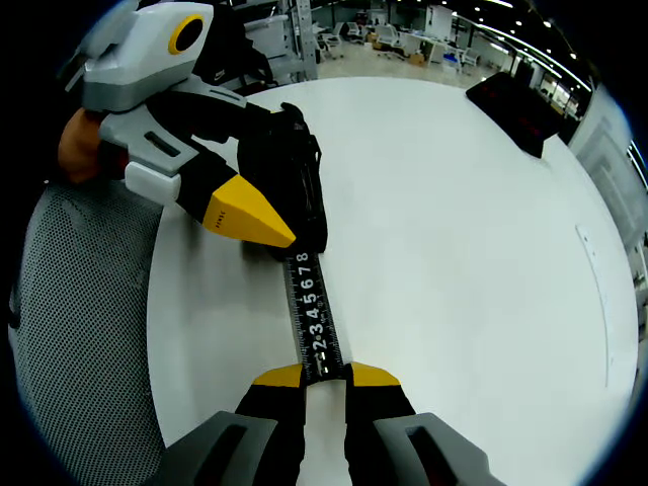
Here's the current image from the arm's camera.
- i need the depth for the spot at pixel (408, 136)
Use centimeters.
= 21.2
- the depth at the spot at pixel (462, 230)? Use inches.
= 6.2
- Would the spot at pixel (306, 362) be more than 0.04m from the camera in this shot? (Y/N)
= Y
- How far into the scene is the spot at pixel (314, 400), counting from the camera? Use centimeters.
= 11.5
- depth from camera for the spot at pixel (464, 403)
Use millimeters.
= 103
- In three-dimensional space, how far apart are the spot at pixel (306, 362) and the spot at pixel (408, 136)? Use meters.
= 0.253
